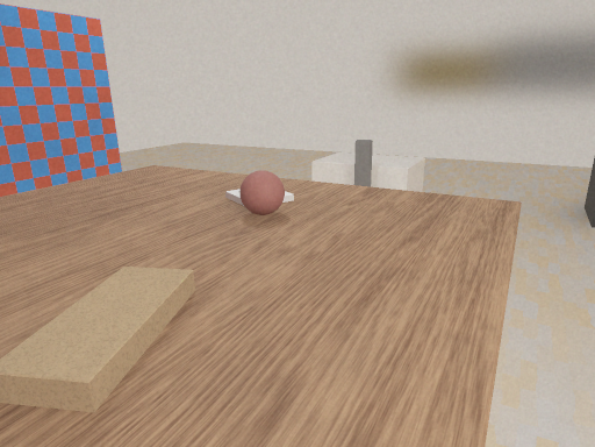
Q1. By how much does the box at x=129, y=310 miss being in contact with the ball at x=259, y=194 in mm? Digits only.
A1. 195

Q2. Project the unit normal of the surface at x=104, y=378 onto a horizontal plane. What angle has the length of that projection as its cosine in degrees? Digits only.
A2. 0

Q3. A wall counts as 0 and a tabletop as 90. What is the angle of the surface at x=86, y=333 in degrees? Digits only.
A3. 90

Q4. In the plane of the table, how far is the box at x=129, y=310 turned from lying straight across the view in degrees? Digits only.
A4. 82

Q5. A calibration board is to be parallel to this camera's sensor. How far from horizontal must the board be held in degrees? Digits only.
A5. 72

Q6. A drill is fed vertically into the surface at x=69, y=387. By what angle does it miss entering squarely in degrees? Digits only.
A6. 89

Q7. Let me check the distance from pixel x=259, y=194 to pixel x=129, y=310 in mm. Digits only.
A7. 265

